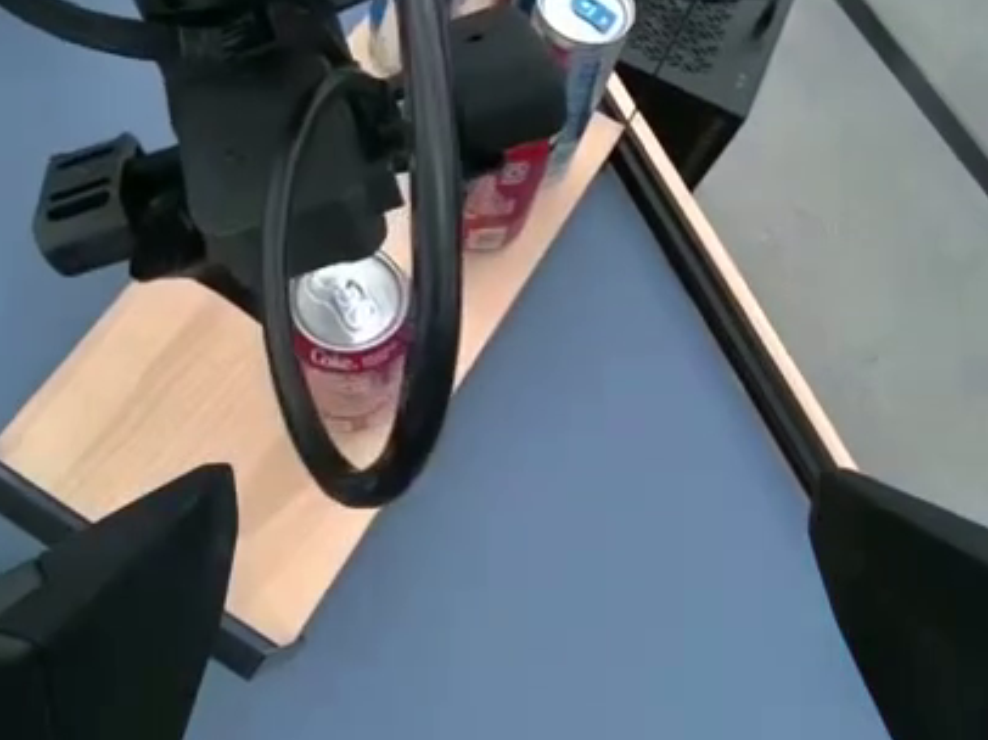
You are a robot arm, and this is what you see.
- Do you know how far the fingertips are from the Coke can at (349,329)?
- 25 centimetres
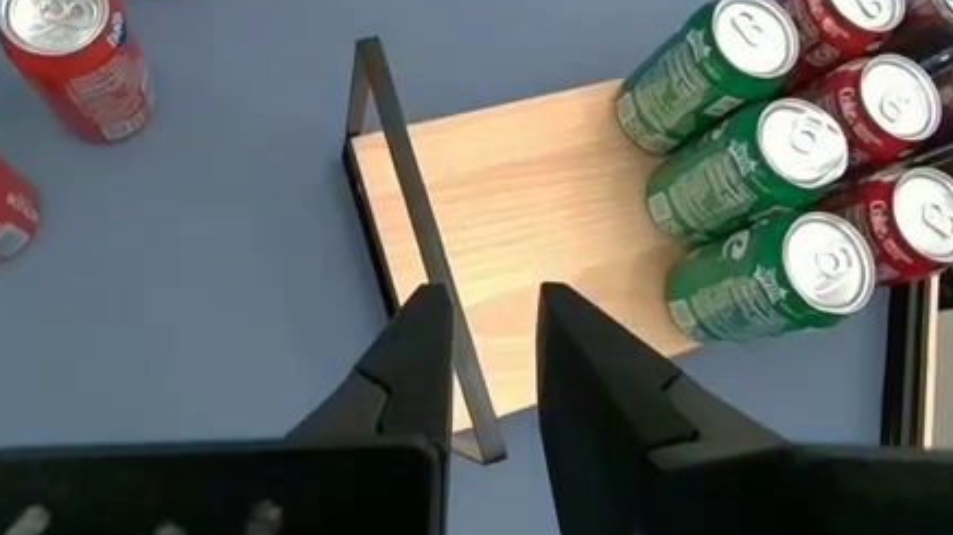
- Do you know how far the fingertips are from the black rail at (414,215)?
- 21 centimetres
